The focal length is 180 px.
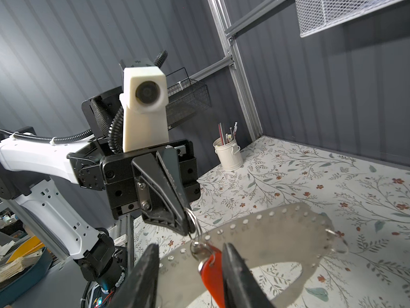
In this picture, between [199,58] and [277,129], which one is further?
[277,129]

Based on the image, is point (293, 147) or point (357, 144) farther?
point (293, 147)

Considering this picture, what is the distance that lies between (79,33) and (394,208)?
0.973 meters

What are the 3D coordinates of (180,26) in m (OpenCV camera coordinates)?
(-0.102, -0.482, 0.702)

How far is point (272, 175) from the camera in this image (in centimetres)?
62.8

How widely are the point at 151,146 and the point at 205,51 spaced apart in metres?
0.706

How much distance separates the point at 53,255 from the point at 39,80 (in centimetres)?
68.6

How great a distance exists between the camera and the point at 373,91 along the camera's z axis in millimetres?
465

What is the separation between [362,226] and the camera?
39.0 centimetres

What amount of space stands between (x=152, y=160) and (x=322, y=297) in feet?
1.203

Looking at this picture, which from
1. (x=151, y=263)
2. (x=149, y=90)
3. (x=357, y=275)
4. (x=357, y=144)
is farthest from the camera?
(x=357, y=144)

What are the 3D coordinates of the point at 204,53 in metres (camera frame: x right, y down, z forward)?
(-0.006, -0.408, 0.766)

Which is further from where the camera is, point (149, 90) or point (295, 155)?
point (295, 155)

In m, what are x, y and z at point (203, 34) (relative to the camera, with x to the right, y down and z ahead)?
(-0.007, -0.474, 0.747)

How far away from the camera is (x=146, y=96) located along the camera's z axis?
14.7 centimetres

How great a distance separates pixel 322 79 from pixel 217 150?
39.9 cm

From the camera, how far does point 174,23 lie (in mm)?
690

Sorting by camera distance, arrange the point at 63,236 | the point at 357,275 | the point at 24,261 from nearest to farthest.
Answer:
1. the point at 357,275
2. the point at 63,236
3. the point at 24,261

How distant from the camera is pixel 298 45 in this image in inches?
22.07

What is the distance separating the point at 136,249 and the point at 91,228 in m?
0.196

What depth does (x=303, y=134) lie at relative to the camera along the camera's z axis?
2.364 ft

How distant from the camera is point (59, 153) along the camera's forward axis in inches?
11.33

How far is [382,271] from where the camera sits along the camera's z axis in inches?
12.73
